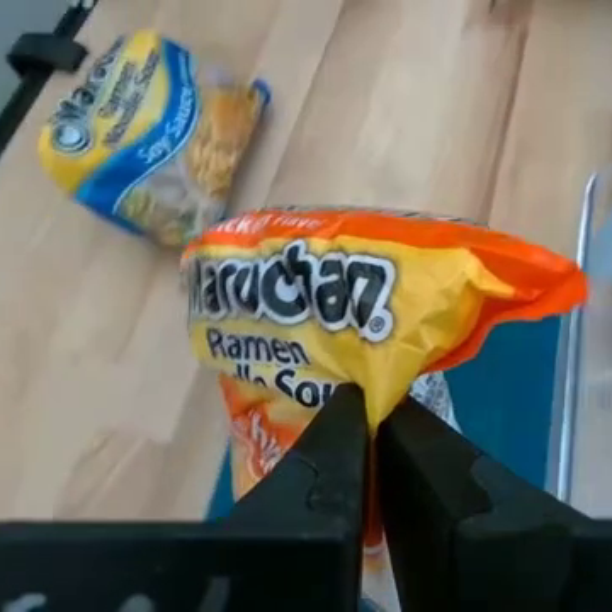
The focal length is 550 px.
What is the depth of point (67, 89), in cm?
38.8
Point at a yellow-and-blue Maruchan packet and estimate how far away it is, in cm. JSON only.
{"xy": [148, 130], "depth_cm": 28.5}
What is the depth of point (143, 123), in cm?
28.4
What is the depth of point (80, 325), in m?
0.321
